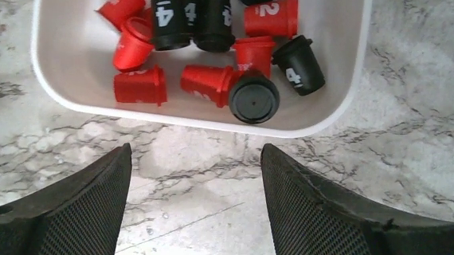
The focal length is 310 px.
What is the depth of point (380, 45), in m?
0.27
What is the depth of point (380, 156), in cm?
27.4
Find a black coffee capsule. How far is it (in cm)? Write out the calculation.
Location: (295, 59)
Opposite edges: (286, 44), (317, 89)
Size in the image = √((317 − 286)² + (89 − 44)²) = 55 px
Actual size ≈ 4.5 cm
Distance = focal length × actual size ÷ size in the image = 310 × 4.5 ÷ 55 = 25.4 cm
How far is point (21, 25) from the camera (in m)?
0.31
